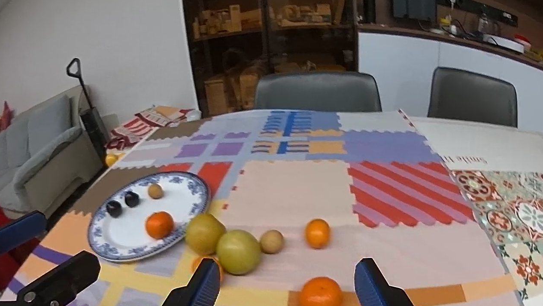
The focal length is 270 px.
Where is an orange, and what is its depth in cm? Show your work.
Pixel: (320, 298)
Edge pixels: (298, 297), (342, 297)
Apparent size = 342 - 298 = 44 px
Actual size ~ 3.9 cm
Distance from the camera = focal length * actual size / apparent size = 270 * 3.9 / 44 = 23.9 cm
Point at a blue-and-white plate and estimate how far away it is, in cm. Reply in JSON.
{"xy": [117, 240], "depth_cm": 33.3}
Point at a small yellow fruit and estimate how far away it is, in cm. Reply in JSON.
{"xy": [272, 240], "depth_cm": 29.7}
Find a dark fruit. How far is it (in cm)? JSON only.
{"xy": [131, 199], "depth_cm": 39.2}
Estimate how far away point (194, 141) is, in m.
0.609
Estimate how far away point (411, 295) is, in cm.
24.0
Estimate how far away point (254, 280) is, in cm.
27.5
